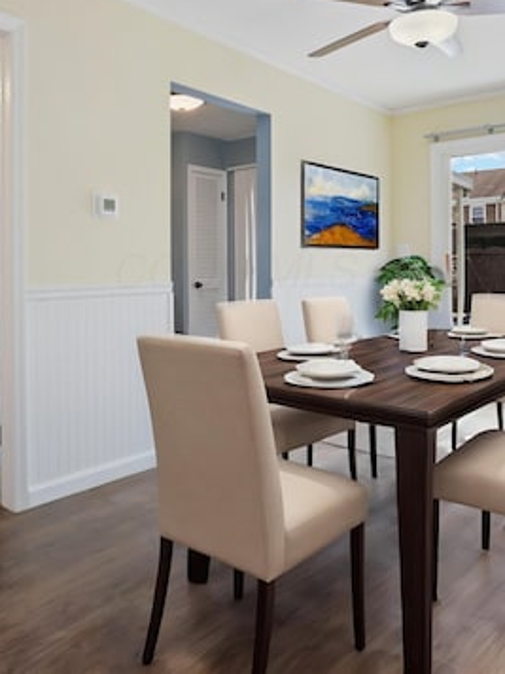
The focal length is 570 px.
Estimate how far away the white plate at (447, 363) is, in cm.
191.2
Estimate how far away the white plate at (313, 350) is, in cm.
232.8
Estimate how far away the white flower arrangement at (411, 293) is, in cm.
239.1
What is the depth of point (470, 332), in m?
2.82
